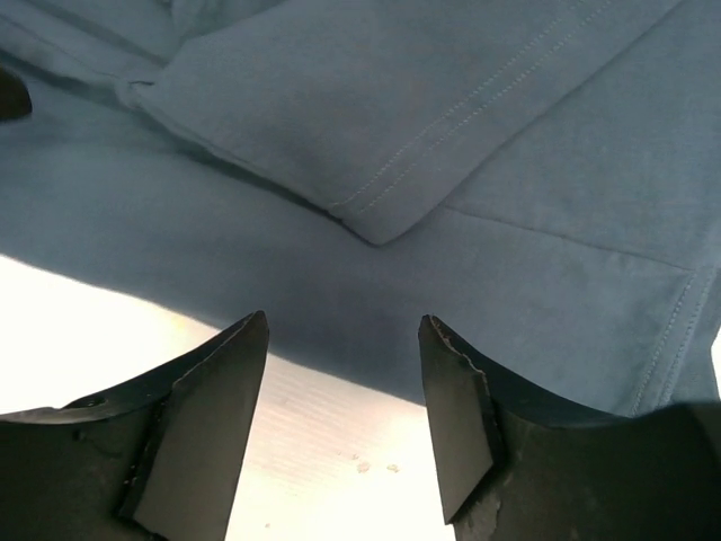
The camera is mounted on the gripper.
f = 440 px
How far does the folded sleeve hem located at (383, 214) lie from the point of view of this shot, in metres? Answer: 0.168
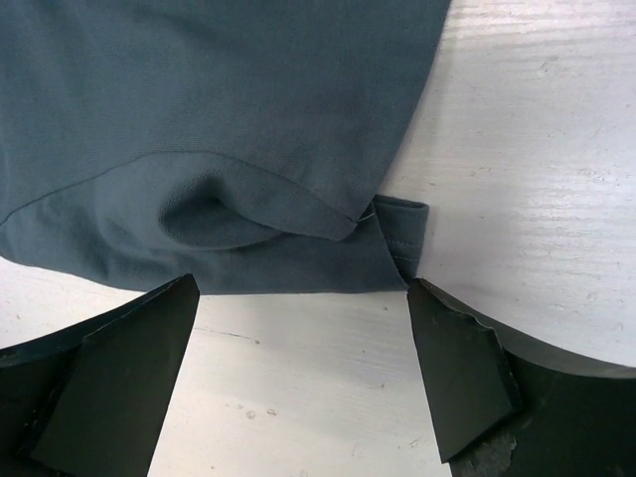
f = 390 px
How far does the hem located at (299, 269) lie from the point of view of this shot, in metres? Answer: 0.172
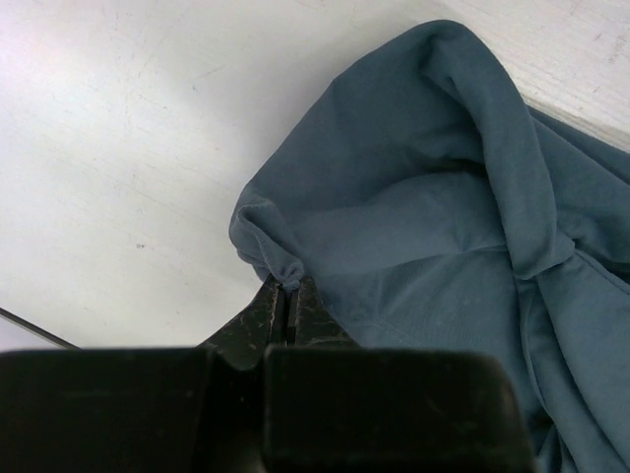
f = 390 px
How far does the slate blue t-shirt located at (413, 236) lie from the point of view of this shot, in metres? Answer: 0.221
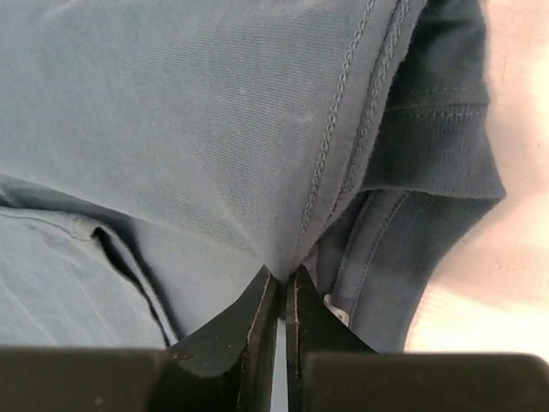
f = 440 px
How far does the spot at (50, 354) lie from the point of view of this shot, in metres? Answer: 0.035
